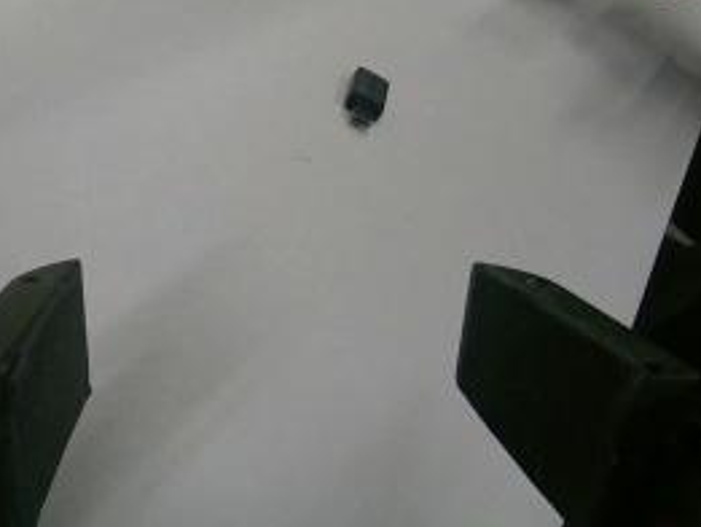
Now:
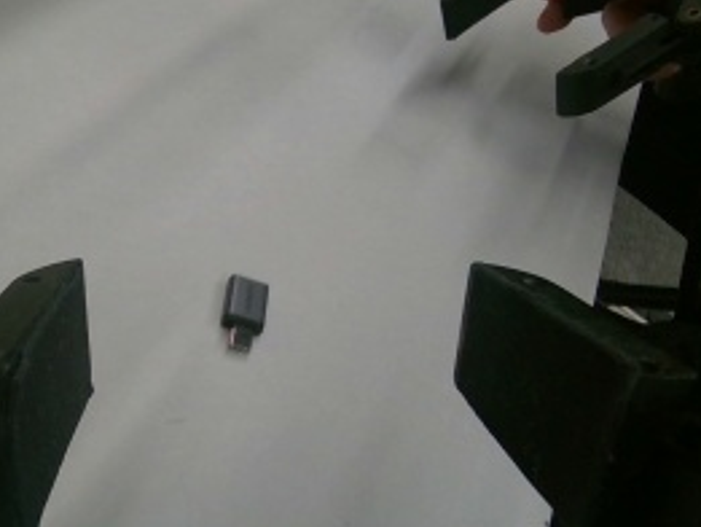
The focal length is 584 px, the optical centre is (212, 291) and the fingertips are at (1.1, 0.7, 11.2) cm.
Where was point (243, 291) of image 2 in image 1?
[368, 80]
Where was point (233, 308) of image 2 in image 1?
[359, 88]
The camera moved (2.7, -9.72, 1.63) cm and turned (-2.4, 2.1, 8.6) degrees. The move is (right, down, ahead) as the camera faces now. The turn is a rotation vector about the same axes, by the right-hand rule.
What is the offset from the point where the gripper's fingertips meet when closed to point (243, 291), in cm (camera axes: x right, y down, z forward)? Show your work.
In image 1: (368, 80)
Lens distortion: small
Without the rotation = (368, 80) rotated by (2.4, -2.1, -8.6) degrees = (312, 34)
Disparity in y = 34 - 291 = -257 px
Pixels from centre = 34 - 291 = -257 px
Depth = (focal length · move down - pixels from centre · move ahead) / disparity = (584 · (-9.72) - (-257) · 1.63) / (-257) = (-5676.48 - (-418.91)) / (-257) = -5257.57 / (-257) = 20.5 cm
Right of the camera = (x - centre x) · depth / focal length = (243 - 212) · 20.5 / 584 = 1.1 cm
Down from the camera = (y - centre y) · depth / focal length = (291 - 291) · 20.5 / 584 = 0.0 cm
From the fingertips = (right, down, depth) - fingertips = (1.1, 0.0, 20.5) - (1.1, 0.7, 11.2) = (0.0, -0.7, 9.3) cm
Is that point where the fingertips would close? no
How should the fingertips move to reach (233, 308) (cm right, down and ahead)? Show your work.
In image 1: (359, 88)
Lens distortion: small
Without the rotation = (359, 88) rotated by (2.4, -2.1, -8.6) degrees = (305, 43)
Disparity in y = 43 - 308 = -265 px
Pixels from centre = 43 - 291 = -248 px
Depth = (focal length · move down - pixels from centre · move ahead) / disparity = (584 · (-9.72) - (-248) · 1.63) / (-265) = (-5676.48 - (-404.24)) / (-265) = -5272.24 / (-265) = 19.9 cm
Right of the camera = (x - centre x) · depth / focal length = (233 - 212) · 19.9 / 584 = 0.7 cm
Down from the camera = (y - centre y) · depth / focal length = (308 - 291) · 19.9 / 584 = 0.6 cm
From the fingertips = (right, down, depth) - fingertips = (0.7, 0.6, 19.9) - (1.1, 0.7, 11.2) = (-0.4, -0.1, 8.7) cm
Is that point where the fingertips would close? no
